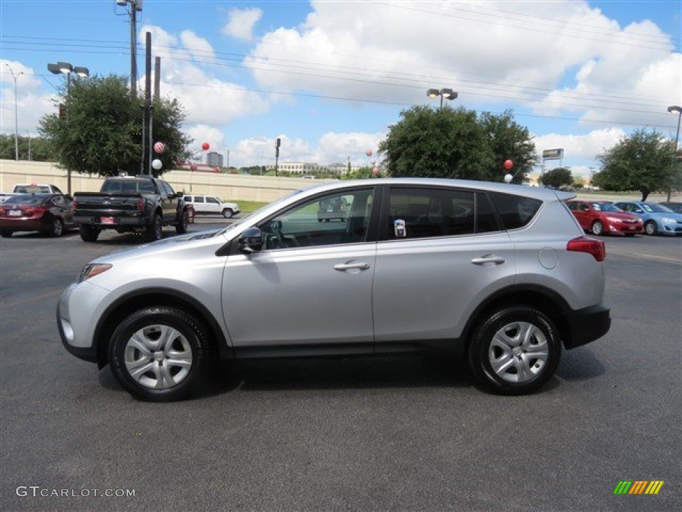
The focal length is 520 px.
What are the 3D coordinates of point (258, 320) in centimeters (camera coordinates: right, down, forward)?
(-63, 49, 400)

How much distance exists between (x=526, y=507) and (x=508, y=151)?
148 feet

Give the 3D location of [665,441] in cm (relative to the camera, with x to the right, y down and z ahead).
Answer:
(221, 126, 356)

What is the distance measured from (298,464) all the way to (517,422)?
5.47 feet

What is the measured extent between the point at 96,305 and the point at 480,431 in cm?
299

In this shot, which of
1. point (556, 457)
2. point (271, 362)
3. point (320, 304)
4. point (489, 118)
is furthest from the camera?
point (489, 118)

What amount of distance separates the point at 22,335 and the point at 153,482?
3898 millimetres

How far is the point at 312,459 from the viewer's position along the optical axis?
3.29m

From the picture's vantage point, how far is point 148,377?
4.06m

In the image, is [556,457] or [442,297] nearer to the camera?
[556,457]

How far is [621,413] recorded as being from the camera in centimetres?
403

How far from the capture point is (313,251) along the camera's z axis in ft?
13.4

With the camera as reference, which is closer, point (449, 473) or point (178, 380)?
point (449, 473)

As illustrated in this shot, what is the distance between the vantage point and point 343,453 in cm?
335

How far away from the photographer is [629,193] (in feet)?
207

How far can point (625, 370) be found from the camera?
198 inches

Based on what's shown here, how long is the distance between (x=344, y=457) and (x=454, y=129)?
3097 cm

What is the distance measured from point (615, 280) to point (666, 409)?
7.16 metres

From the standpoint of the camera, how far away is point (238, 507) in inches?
109

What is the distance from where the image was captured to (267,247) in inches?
162

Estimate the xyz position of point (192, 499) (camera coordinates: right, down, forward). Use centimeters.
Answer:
(-81, 132, 284)

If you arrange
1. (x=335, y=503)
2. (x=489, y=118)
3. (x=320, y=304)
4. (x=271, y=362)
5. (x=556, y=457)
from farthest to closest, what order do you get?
(x=489, y=118) → (x=271, y=362) → (x=320, y=304) → (x=556, y=457) → (x=335, y=503)

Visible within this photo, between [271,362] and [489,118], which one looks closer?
[271,362]
